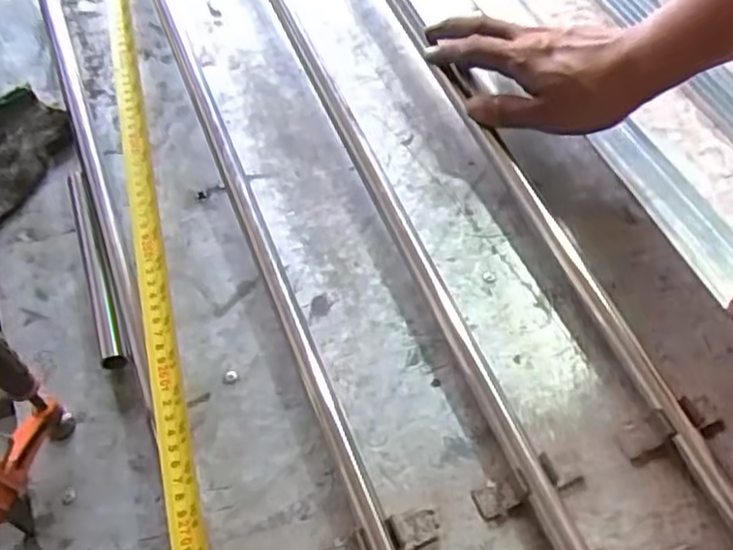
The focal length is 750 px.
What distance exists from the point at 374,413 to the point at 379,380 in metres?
0.03

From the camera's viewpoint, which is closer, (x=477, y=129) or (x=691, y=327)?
(x=691, y=327)

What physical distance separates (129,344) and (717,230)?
1462 millimetres

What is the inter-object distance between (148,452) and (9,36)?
17.91 inches

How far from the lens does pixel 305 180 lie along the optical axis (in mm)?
604

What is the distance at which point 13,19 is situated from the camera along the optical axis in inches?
28.46

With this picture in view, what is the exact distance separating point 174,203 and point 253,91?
0.449 feet

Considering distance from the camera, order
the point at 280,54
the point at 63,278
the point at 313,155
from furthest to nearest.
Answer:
the point at 280,54 → the point at 313,155 → the point at 63,278

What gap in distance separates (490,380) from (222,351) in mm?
186

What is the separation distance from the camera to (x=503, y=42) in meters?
0.58

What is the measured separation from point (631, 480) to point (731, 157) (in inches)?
60.40

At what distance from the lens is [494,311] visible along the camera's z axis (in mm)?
531

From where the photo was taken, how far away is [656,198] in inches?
65.92

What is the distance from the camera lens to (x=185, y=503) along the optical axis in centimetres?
42.7

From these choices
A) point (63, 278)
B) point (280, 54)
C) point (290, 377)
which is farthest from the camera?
point (280, 54)

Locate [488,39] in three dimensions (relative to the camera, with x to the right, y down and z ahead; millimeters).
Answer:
(96, -185, 586)

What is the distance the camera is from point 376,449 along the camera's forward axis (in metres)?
0.47

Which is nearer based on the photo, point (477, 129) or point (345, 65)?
point (477, 129)

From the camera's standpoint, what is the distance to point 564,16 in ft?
6.84

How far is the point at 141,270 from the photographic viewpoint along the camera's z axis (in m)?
0.51

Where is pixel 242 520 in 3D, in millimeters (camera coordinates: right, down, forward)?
(-75, 149, 453)

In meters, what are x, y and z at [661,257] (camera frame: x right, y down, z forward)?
(0.219, -0.013, 0.552)

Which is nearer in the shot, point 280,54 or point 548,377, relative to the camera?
point 548,377
